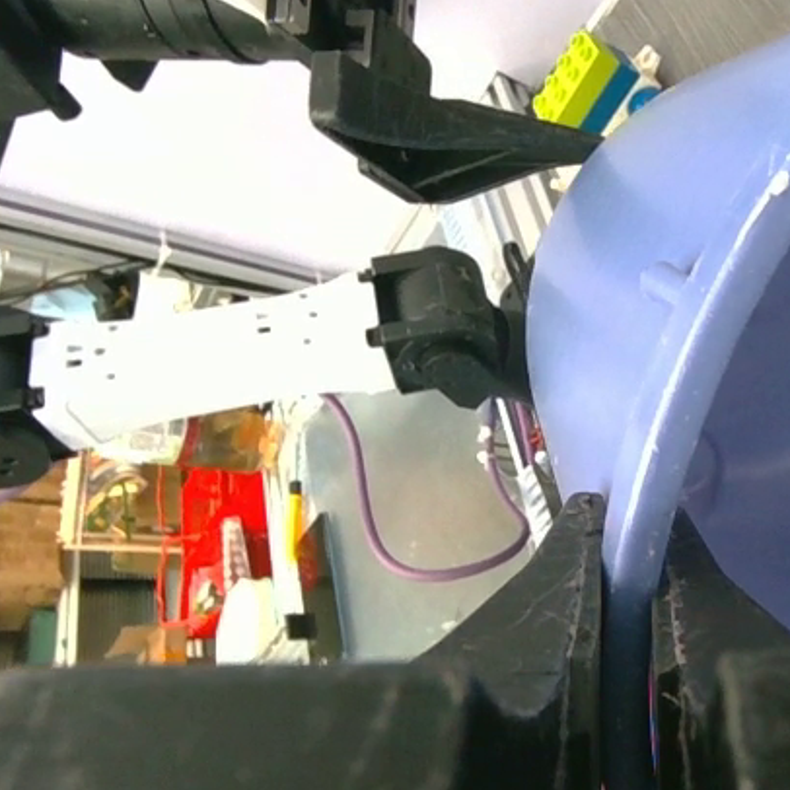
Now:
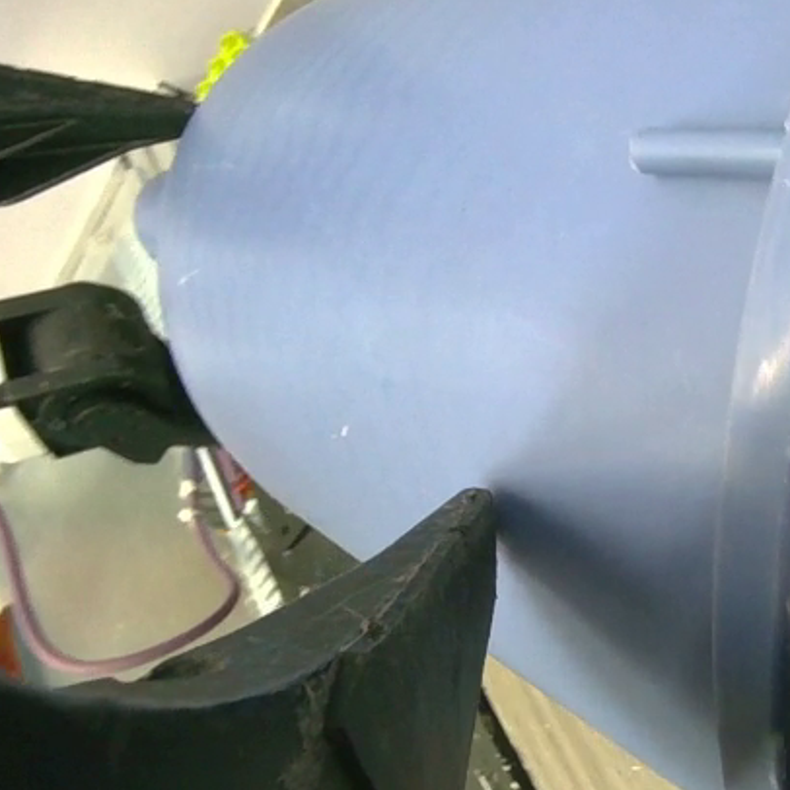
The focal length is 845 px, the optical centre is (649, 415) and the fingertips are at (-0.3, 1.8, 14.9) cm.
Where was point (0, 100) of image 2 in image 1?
[482, 134]
